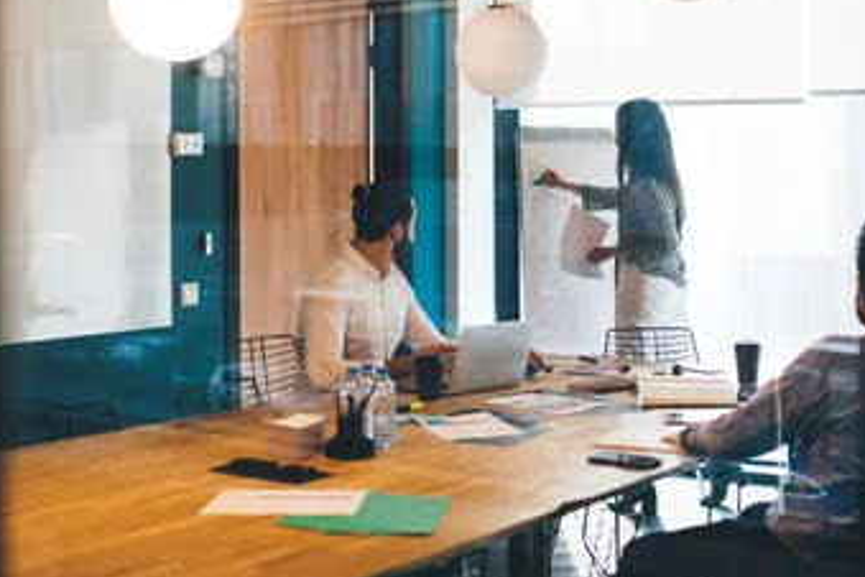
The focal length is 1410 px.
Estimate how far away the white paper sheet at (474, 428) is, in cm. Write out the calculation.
Endpoints: (413, 416), (523, 433)
True span ≈ 26.6 cm
Apparent span = sqrt((523 - 413)^2 + (433 - 416)^2) = 111 px
Distance = focal length * true span / apparent span = 1410 * 26.6 / 111 = 337.9 cm
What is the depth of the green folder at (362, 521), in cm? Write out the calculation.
Endpoints: (279, 519), (439, 526)
True span ≈ 28.7 cm
Apparent span = sqrt((439 - 279)^2 + (526 - 519)^2) = 160 px
Distance = focal length * true span / apparent span = 1410 * 28.7 / 160 = 252.9 cm
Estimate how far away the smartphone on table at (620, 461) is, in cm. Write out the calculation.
Endpoints: (587, 457), (661, 464)
True span ≈ 16.0 cm
Apparent span = sqrt((661 - 587)^2 + (464 - 457)^2) = 74 px
Distance = focal length * true span / apparent span = 1410 * 16.0 / 74 = 304.9 cm
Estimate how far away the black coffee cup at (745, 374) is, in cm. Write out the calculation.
Endpoints: (746, 340), (746, 399)
True span ≈ 15.6 cm
Apparent span = 399 - 340 = 59 px
Distance = focal length * true span / apparent span = 1410 * 15.6 / 59 = 372.8 cm
